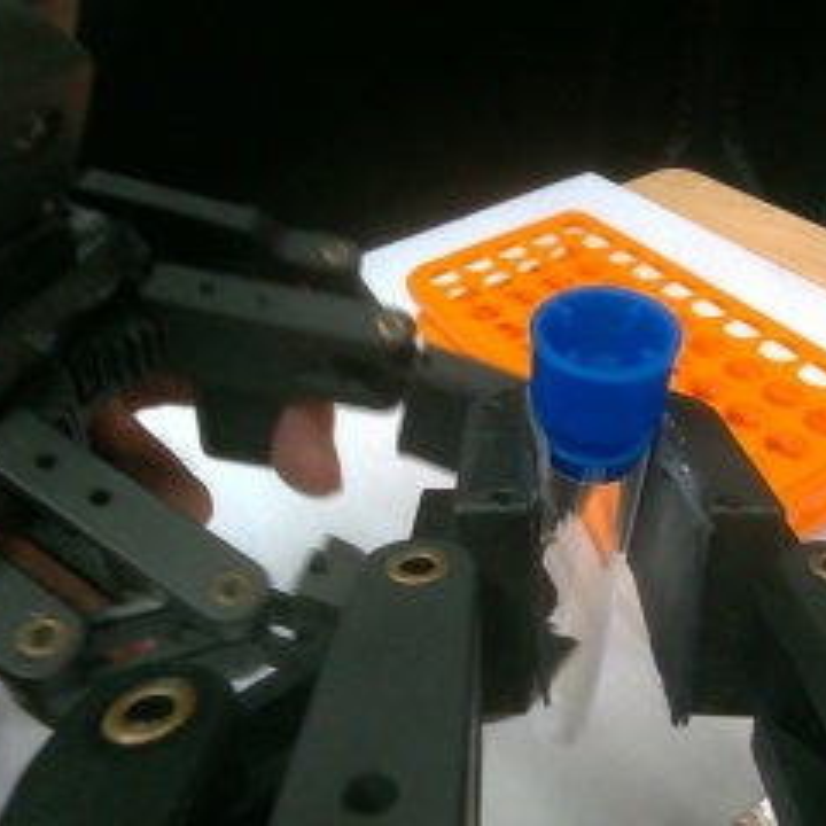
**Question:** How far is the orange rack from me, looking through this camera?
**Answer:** Depth: 31.0 cm.

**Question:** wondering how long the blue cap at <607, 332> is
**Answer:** Roughly 1.9 cm at its longest.

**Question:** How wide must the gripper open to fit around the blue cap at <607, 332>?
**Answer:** Probably around 1.2 cm.

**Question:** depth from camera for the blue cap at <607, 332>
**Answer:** Its depth is about 7.4 cm.

